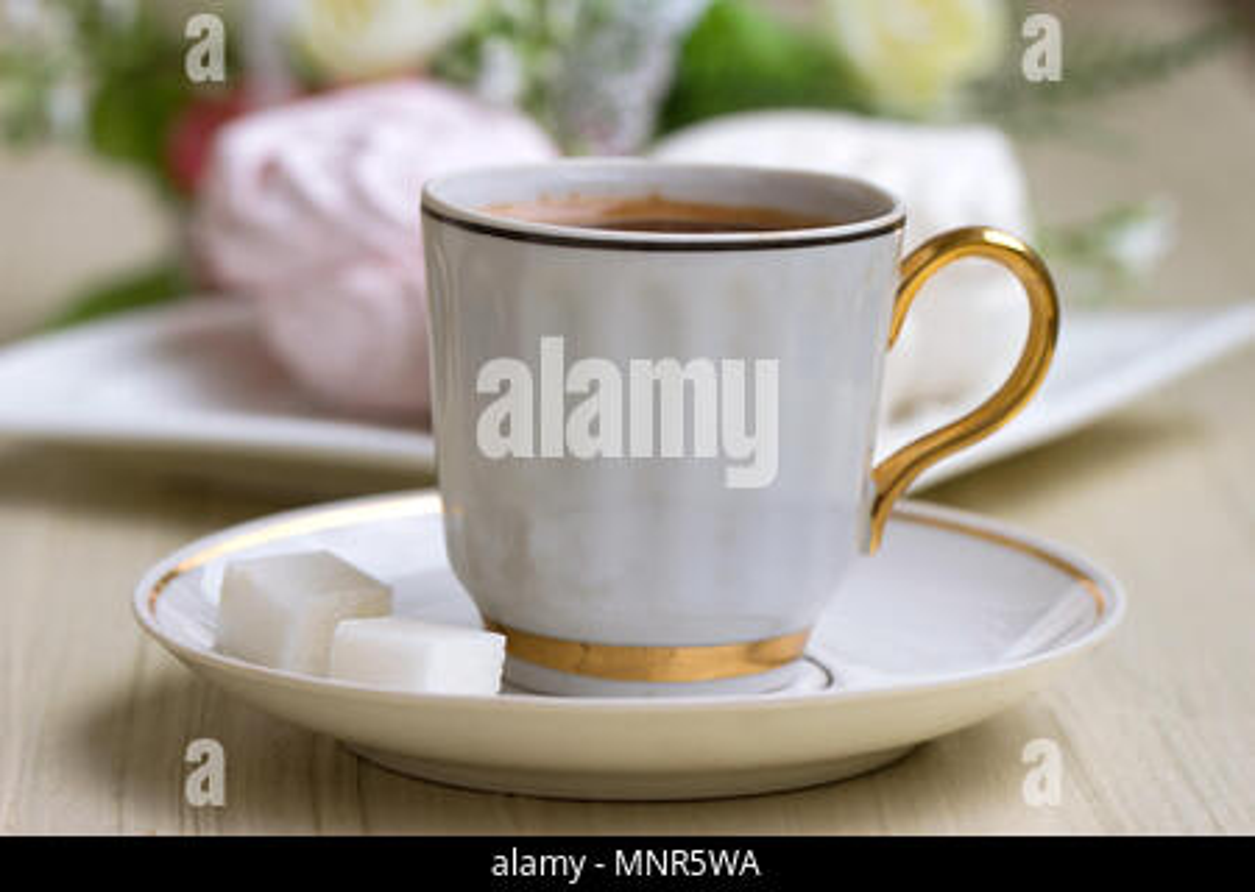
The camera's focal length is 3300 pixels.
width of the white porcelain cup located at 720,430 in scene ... 7.7 cm.
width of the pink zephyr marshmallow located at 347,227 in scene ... 5.1 cm.
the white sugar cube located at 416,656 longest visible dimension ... 2.0 cm.
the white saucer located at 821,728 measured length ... 11.1 cm.
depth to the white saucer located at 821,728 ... 38.0 cm.
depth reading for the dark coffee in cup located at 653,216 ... 43.7 cm.
